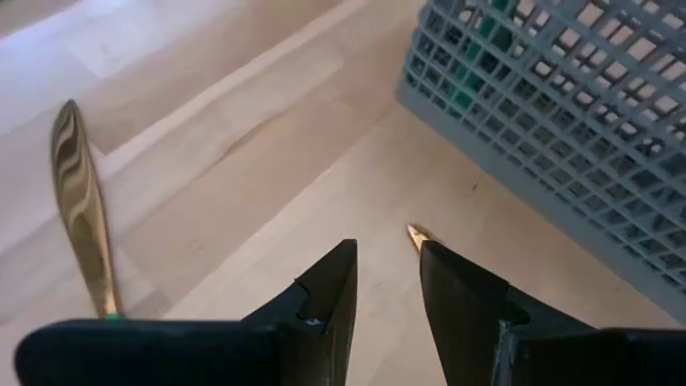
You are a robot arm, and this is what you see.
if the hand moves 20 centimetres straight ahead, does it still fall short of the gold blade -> no
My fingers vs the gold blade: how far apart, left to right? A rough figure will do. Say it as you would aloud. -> fifteen centimetres left
